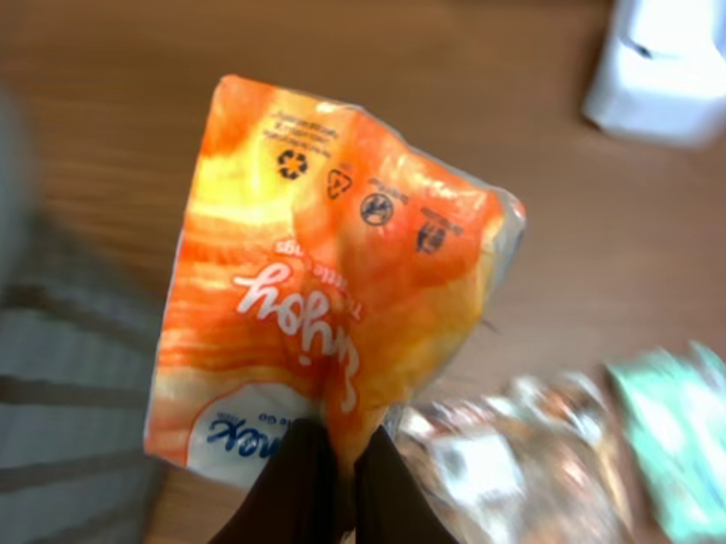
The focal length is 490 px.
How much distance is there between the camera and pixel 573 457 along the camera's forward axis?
341mm

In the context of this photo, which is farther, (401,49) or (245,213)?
(401,49)

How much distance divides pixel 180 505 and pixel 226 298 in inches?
14.61

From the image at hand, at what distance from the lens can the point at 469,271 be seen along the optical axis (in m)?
0.08

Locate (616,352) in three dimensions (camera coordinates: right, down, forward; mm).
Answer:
(196, 63, 389)

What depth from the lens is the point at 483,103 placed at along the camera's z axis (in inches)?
18.47

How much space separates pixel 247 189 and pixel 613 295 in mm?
390

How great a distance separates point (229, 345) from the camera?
83mm

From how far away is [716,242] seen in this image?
0.41 metres

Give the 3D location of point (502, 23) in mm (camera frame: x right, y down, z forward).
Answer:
(139, -248, 496)

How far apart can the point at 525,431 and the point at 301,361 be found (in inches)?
12.13

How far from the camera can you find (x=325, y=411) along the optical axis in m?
0.08

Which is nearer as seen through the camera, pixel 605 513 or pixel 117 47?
pixel 605 513

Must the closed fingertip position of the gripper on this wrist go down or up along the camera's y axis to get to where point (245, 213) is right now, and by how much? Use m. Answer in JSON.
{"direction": "up", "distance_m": 0.044}

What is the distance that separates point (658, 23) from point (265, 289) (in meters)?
0.44

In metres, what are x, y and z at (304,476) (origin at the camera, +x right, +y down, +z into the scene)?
(-0.009, 0.030, 0.071)

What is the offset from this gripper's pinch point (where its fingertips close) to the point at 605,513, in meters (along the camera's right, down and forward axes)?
(0.166, 0.125, 0.234)

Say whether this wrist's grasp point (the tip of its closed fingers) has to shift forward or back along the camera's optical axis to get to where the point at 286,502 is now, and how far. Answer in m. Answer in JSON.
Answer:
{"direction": "back", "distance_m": 0.032}

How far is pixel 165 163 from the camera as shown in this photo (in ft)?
1.58

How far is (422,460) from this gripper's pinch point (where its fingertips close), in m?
0.28

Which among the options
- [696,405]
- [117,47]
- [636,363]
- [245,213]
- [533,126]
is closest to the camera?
[245,213]

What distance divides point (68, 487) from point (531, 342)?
1.088 ft

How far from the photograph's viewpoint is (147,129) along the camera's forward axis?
0.50m

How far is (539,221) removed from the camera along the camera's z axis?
42.8 centimetres

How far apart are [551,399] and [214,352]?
13.03 inches

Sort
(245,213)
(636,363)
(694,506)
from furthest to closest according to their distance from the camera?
(636,363)
(694,506)
(245,213)

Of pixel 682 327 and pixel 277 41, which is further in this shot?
pixel 277 41
